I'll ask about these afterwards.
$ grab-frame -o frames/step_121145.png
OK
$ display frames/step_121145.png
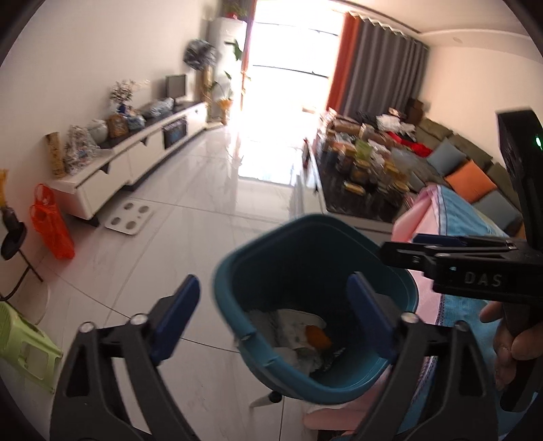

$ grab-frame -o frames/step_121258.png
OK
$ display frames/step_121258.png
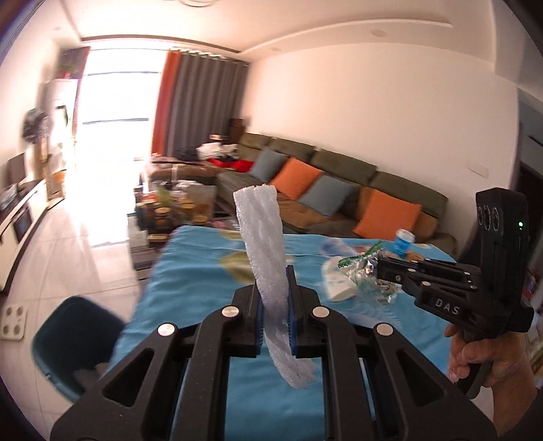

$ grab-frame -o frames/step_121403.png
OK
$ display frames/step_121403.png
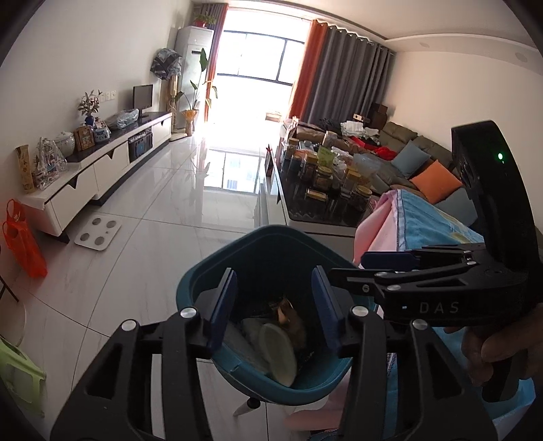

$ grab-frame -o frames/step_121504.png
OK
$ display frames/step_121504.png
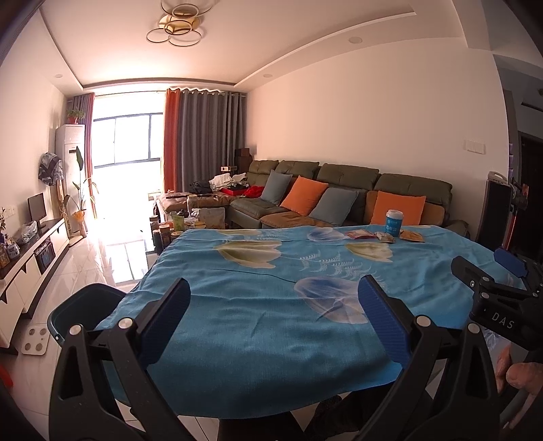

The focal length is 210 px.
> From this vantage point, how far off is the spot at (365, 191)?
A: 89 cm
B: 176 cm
B
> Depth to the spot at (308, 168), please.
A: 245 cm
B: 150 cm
A
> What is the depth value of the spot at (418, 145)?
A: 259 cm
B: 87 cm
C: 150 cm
C
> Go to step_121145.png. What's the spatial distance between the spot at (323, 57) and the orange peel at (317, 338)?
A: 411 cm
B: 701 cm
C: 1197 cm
A
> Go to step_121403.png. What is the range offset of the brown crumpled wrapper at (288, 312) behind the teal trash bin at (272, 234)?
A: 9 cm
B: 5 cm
B
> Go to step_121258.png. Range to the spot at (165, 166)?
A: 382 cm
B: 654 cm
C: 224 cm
C
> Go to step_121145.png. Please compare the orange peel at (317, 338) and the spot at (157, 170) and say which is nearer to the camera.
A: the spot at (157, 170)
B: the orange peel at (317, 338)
B
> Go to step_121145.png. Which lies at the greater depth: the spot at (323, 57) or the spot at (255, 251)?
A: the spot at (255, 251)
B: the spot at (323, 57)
B
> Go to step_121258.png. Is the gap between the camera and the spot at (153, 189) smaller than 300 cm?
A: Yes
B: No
A
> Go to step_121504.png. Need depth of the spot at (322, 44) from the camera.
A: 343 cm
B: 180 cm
B
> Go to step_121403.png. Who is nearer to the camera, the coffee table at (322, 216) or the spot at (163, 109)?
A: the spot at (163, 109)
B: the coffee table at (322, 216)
B
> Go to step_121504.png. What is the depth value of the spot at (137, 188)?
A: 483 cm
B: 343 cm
B
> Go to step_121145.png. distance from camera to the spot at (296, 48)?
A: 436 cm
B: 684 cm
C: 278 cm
C
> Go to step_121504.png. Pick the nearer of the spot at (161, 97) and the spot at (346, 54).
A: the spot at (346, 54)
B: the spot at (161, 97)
A
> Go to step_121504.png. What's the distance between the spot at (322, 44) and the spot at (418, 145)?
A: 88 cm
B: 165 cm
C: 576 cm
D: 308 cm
B
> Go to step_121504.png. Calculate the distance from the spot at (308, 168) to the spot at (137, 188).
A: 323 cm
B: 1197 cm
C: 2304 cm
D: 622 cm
A
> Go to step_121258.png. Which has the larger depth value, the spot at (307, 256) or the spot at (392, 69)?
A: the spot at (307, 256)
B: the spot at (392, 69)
B
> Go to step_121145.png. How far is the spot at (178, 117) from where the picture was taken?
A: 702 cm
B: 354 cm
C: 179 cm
C
